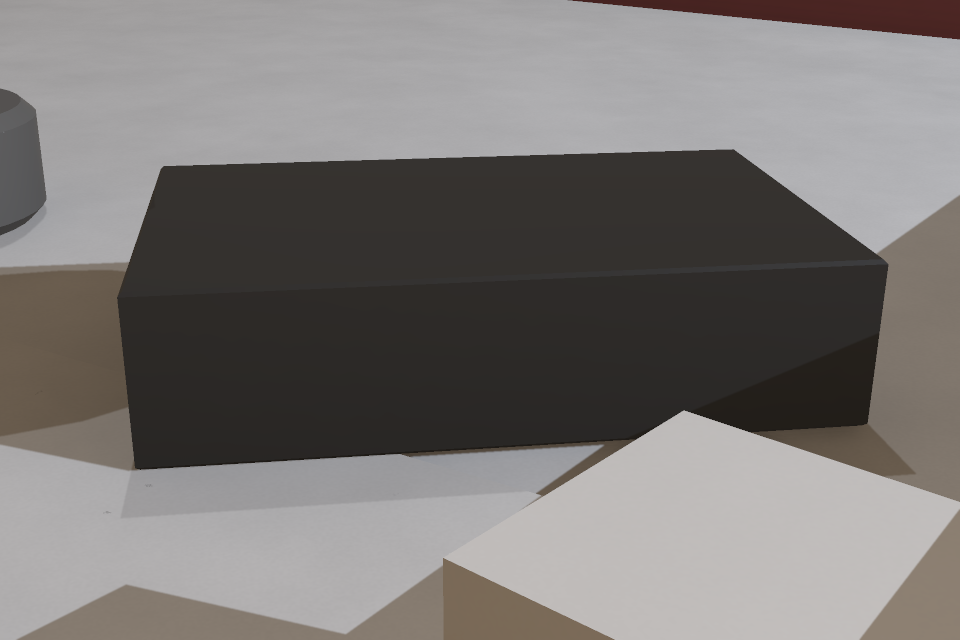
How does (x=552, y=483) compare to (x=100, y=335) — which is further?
(x=100, y=335)

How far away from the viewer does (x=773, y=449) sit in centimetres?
15.0

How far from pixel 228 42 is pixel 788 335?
0.518 metres

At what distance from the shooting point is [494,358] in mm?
240

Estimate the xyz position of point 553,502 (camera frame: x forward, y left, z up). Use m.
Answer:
(0.138, -0.008, -0.020)

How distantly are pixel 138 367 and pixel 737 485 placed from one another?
127mm

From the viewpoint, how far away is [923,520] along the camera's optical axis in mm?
135

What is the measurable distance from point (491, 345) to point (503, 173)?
75 millimetres

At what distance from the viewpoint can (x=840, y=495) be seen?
5.51 inches

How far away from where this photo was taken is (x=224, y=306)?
0.229m

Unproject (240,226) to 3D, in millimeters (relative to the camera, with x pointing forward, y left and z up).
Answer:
(262, 49, 19)

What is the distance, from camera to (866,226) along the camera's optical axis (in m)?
0.390

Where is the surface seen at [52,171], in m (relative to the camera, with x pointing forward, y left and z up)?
(0.444, 0.149, 0.052)

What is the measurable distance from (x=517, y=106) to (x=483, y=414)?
12.81 inches

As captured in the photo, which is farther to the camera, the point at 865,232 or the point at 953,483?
the point at 865,232

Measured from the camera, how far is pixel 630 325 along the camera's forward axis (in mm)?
242

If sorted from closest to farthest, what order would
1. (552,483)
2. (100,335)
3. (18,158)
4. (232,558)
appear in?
(232,558) → (552,483) → (100,335) → (18,158)

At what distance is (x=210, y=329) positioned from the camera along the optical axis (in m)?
0.230

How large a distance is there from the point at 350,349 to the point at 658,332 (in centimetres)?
5.9

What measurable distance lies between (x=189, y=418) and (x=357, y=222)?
56mm

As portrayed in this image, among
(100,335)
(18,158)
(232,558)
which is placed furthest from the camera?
(18,158)

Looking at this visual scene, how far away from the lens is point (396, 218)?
0.268 metres
